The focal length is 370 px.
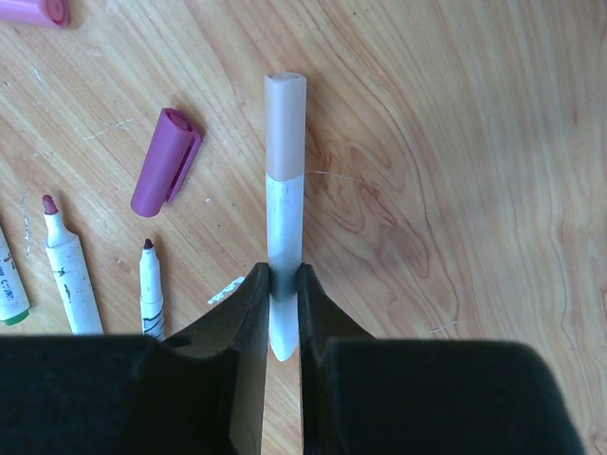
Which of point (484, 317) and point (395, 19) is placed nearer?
point (395, 19)

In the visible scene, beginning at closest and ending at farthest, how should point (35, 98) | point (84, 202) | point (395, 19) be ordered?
point (395, 19)
point (35, 98)
point (84, 202)

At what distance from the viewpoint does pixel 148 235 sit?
6.13 inches

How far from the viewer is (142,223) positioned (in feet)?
0.500

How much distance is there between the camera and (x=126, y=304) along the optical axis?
0.593 ft

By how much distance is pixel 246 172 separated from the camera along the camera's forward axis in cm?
13.6

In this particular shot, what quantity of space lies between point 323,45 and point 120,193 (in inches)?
3.74

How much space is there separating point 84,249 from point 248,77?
0.355 feet

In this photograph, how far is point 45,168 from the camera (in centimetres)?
14.1

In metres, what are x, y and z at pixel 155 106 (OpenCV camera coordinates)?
(-0.050, -0.040, 0.125)

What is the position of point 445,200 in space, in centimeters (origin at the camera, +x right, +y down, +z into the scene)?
(5.4, -0.9, 13.7)

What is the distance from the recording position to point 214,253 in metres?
0.158

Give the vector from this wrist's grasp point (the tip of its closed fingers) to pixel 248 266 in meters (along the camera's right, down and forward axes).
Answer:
(-0.016, -0.001, 0.012)

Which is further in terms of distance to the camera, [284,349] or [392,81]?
[284,349]

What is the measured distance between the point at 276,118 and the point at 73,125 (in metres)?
0.078

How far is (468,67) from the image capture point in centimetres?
11.1

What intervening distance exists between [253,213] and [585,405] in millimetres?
209

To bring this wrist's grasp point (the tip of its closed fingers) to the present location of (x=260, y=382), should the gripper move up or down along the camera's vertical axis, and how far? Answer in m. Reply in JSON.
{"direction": "down", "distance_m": 0.026}

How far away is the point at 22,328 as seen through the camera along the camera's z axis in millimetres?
197

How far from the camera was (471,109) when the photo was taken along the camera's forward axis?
0.118 m

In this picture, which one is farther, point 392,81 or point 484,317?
point 484,317

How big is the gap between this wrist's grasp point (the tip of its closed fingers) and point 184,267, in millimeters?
48

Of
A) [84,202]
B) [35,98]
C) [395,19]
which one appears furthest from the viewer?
[84,202]

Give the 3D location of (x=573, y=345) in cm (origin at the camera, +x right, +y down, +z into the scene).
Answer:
(13.0, 5.8, 17.5)

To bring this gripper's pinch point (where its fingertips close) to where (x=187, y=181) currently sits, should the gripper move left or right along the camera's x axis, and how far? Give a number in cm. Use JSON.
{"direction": "left", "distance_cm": 3.7}
